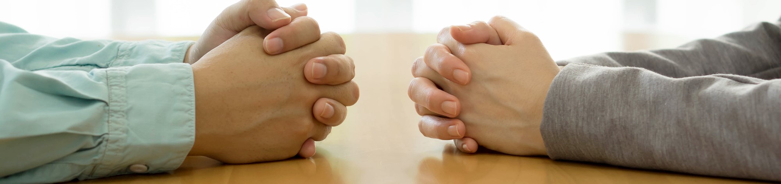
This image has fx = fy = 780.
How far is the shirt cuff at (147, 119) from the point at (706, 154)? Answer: 39.7 cm.
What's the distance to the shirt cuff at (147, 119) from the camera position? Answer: 55.9 cm.
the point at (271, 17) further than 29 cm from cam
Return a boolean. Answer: True
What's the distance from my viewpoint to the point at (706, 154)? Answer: 55.0 cm.
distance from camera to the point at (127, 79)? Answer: 56.6 cm.
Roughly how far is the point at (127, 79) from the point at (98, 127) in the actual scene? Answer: 4.3 cm.
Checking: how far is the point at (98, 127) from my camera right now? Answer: 54.2 cm.
